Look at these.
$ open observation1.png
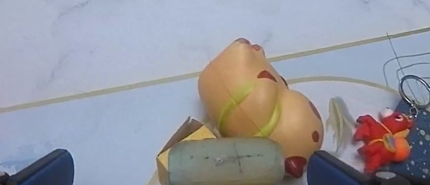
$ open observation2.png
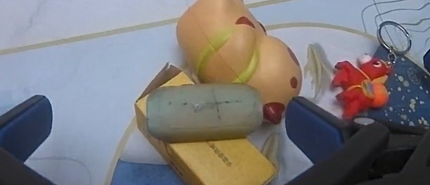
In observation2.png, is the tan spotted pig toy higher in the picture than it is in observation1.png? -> yes
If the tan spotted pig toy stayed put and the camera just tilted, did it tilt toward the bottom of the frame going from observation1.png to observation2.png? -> yes
